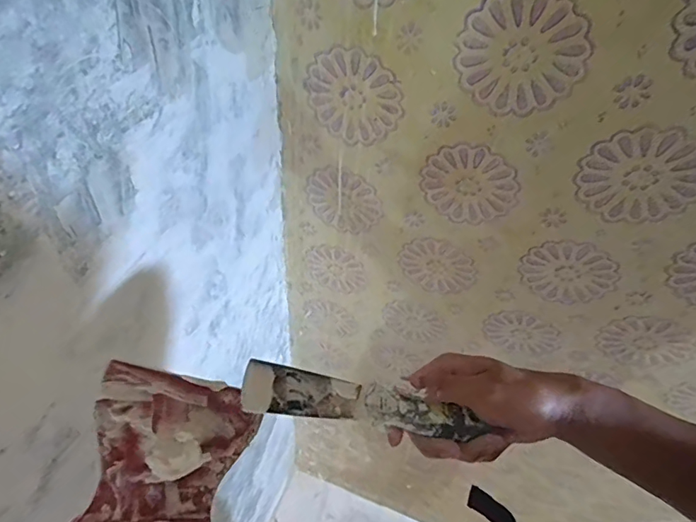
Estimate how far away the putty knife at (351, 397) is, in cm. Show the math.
Edge pixels: (240, 390), (491, 426)
True size parallel to the image plane ≈ 18.5 cm
Apparent size = √((491 - 240)² + (426 - 390)²) = 254 px
Focal length ≈ 480 px
Distance = focal length × true size / apparent size = 480 × 18.5 / 254 = 35.0 cm
